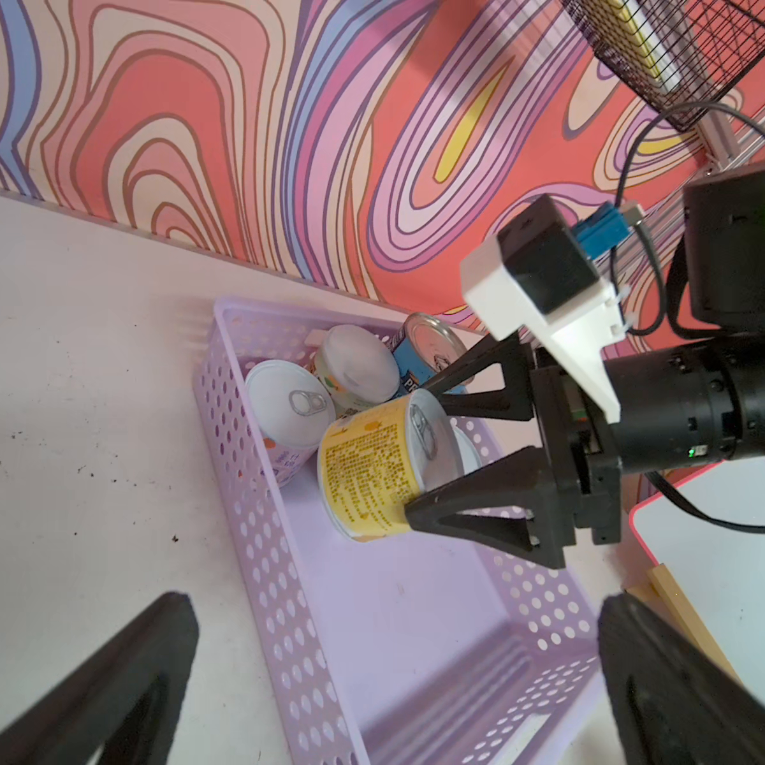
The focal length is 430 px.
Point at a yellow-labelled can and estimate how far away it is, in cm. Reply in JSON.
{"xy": [363, 464], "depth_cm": 24.2}
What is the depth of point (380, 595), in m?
0.34
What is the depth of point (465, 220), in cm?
62.7
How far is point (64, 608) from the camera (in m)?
0.23
